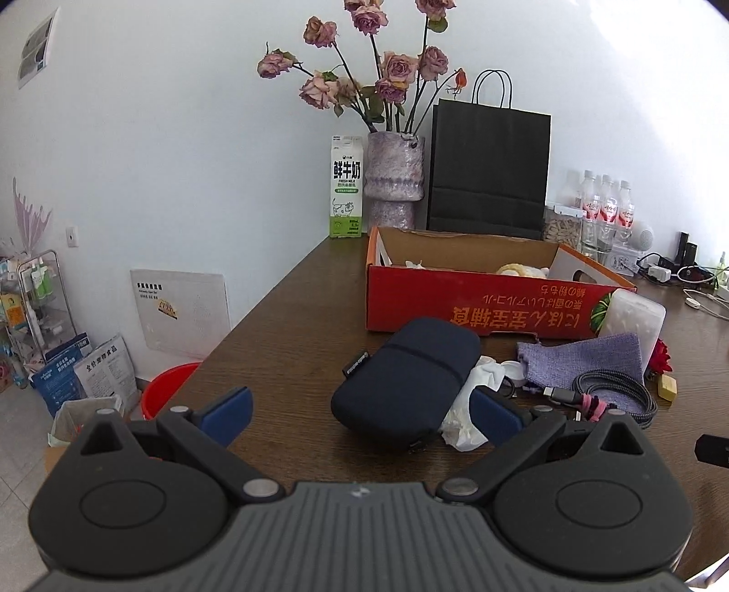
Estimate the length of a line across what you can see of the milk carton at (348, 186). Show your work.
Actual size ≈ 7.0 cm
Endpoints: (331, 186), (363, 187)
Size in the image = sqrt((363 - 331)^2 + (187 - 186)^2) = 32 px
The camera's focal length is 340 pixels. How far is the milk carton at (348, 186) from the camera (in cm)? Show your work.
Distance from the camera = focal length * actual size / size in the image = 340 * 7.0 / 32 = 74.4 cm
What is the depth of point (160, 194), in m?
0.90
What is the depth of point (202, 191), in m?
0.88
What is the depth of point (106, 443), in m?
0.07
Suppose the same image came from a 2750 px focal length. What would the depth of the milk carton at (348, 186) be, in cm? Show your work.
Distance from the camera = focal length * actual size / size in the image = 2750 * 7.0 / 32 = 601.6 cm
